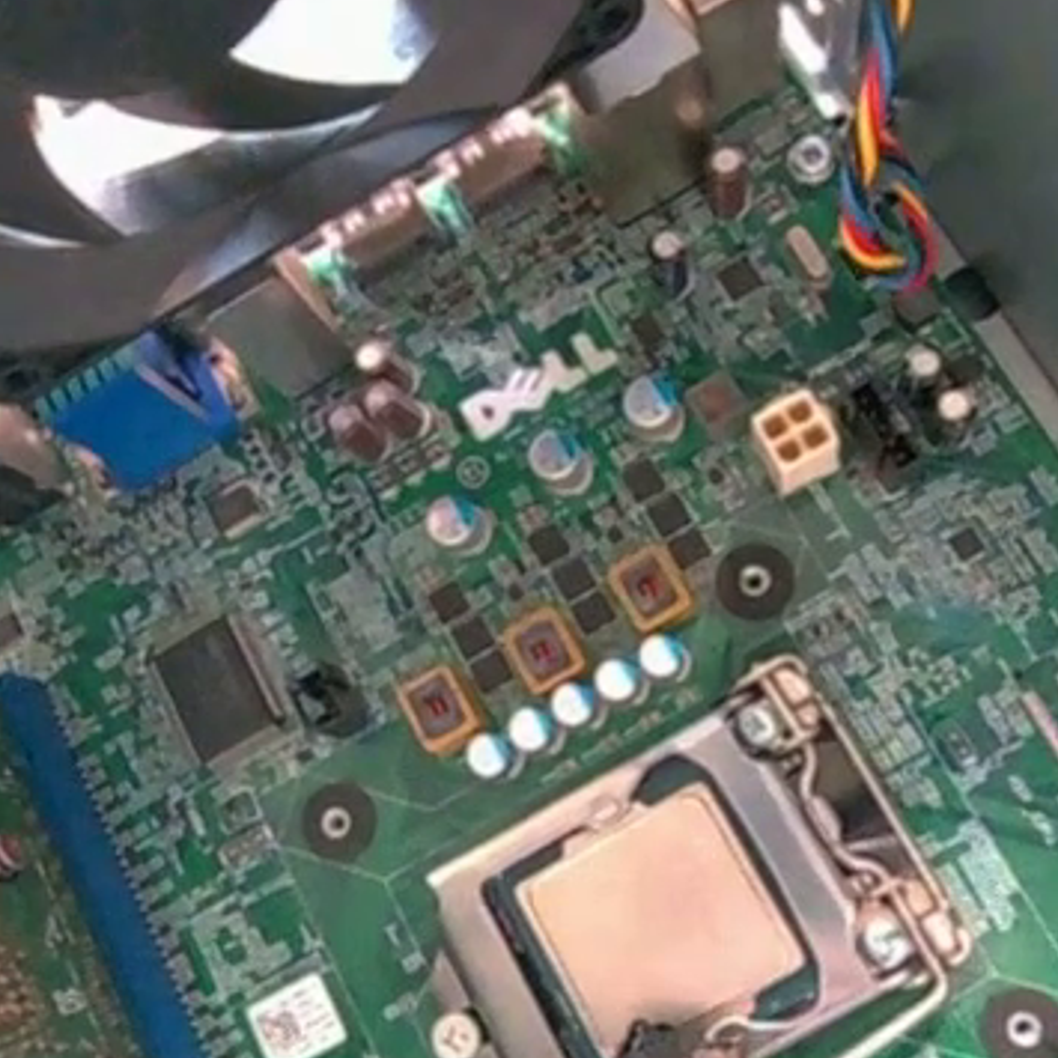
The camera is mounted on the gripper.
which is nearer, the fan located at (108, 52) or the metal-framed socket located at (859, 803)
The fan
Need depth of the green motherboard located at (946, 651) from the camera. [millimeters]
179mm
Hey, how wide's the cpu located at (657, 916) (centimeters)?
3.2cm
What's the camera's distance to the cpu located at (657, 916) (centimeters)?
17.2cm
